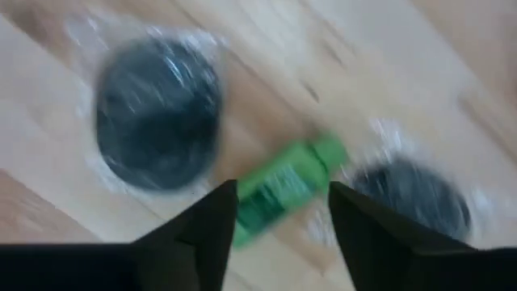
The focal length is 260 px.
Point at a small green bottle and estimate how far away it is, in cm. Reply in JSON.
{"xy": [280, 186], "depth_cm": 15.5}
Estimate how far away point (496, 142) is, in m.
0.182
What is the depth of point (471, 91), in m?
0.174
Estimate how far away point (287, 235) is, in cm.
19.6
